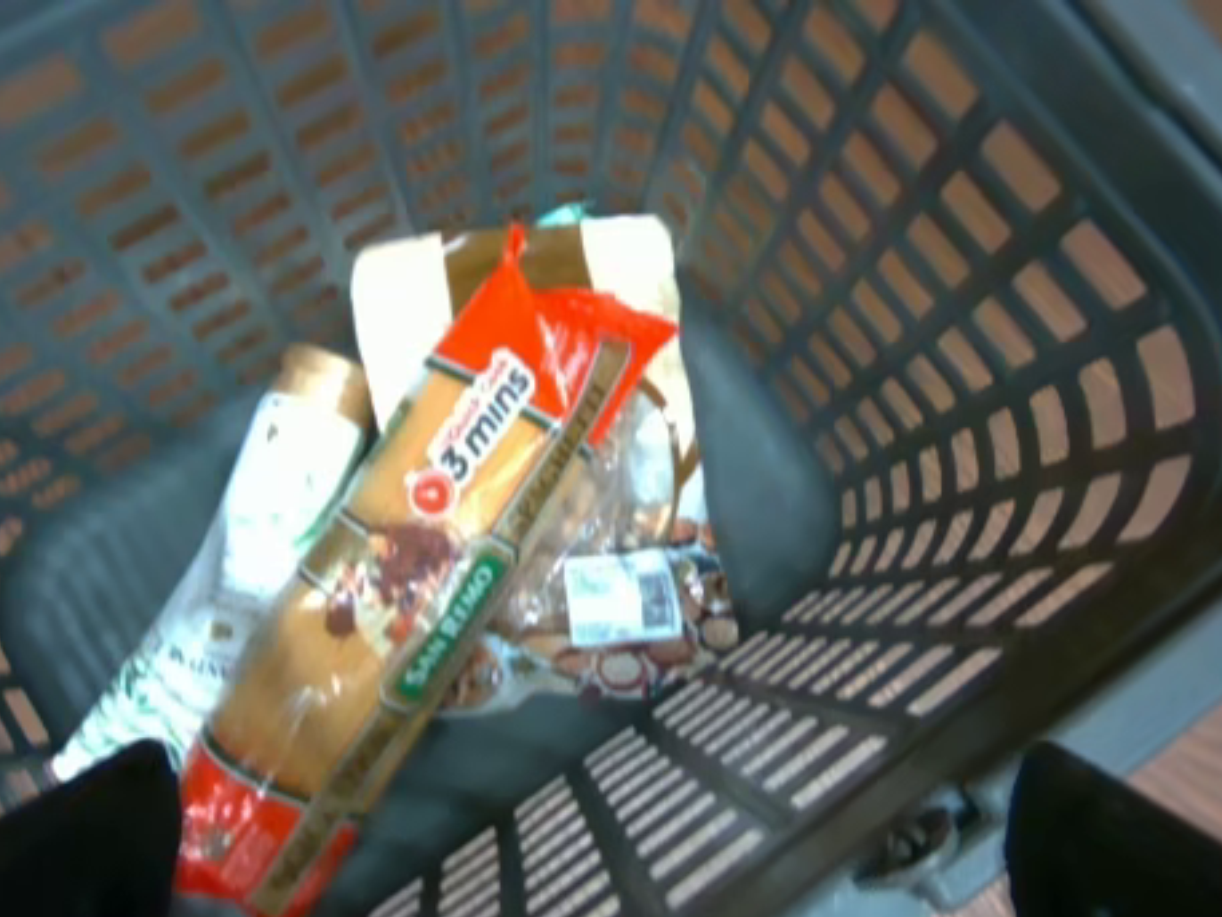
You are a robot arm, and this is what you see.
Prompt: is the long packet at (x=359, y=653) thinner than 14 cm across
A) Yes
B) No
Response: A

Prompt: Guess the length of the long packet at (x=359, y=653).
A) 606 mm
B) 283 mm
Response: B

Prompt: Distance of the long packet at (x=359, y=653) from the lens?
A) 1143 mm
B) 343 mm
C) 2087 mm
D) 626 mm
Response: B

